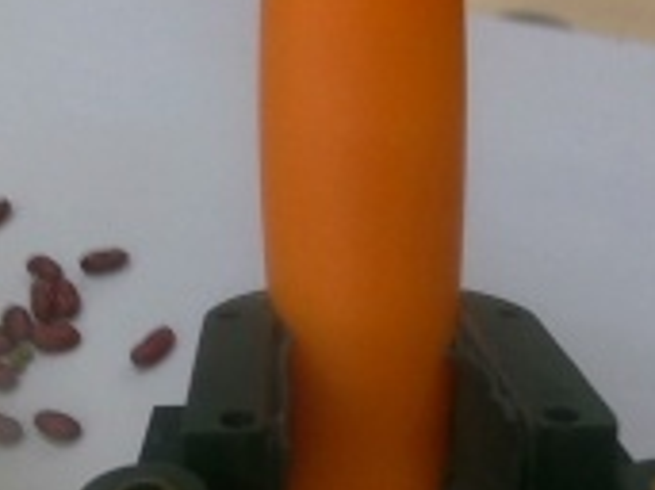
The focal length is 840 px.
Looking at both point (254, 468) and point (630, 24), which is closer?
point (254, 468)

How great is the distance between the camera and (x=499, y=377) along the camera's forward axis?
0.272 ft

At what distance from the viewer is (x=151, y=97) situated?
338mm

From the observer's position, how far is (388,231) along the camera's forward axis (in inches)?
3.43

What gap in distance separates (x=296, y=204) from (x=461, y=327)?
2.4 cm

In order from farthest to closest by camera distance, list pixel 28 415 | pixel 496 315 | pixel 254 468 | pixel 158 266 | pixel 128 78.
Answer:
1. pixel 128 78
2. pixel 158 266
3. pixel 28 415
4. pixel 496 315
5. pixel 254 468

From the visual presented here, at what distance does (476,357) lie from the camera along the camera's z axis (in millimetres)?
89

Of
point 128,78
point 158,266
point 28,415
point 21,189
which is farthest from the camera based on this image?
point 128,78

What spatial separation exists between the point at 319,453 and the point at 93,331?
0.168m

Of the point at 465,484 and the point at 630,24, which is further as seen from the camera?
the point at 630,24

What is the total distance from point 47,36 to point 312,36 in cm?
33.2

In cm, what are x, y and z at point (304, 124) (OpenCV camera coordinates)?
(-0.3, -1.2, 8.7)

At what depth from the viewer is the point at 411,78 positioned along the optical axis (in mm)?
86

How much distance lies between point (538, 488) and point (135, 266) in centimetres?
21.0

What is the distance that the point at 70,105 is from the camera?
1.119 feet

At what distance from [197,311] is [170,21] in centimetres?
18.4

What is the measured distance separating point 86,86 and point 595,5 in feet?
0.762

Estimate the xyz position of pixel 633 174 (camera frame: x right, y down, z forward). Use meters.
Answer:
(0.099, -0.022, 0.277)

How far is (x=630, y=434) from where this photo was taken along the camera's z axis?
0.206 metres

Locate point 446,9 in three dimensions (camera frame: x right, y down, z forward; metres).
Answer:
(0.012, -0.024, 0.087)

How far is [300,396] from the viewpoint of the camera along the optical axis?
0.092m

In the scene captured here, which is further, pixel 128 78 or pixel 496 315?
pixel 128 78

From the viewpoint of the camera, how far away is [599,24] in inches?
15.16
